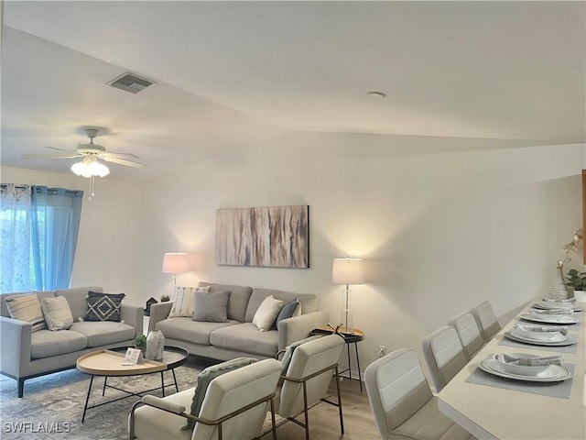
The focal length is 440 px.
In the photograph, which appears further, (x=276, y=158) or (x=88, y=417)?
(x=276, y=158)

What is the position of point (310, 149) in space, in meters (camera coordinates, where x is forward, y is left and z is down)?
(5.34, -0.21, -0.84)

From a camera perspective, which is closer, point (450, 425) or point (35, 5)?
point (450, 425)

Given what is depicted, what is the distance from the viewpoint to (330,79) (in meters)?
2.74

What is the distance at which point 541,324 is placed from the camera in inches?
101

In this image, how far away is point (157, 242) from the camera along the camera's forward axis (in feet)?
22.7

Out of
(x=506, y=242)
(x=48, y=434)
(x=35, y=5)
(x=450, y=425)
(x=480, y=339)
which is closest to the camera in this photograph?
(x=450, y=425)

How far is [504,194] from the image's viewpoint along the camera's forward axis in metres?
4.06

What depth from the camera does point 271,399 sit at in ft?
8.95

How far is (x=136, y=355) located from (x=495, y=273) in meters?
3.25

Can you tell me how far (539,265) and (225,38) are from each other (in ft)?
10.5

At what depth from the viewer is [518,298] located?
394 cm

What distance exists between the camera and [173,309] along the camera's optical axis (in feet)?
19.0

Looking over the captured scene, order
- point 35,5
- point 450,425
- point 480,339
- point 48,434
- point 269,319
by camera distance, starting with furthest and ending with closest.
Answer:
point 269,319 > point 48,434 > point 480,339 > point 35,5 > point 450,425

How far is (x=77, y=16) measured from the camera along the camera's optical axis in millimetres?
2355

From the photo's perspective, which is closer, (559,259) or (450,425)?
(450,425)

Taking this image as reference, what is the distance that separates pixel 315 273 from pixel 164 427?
2.95 metres

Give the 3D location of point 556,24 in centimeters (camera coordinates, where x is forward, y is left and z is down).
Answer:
(151, -90, -67)

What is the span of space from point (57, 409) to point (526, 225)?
4381 millimetres

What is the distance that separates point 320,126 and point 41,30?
2.77m

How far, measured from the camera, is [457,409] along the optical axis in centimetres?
132

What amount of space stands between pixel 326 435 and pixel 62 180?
5.06 metres

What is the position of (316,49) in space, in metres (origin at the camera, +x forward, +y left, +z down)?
(2.26, -0.12, -0.87)
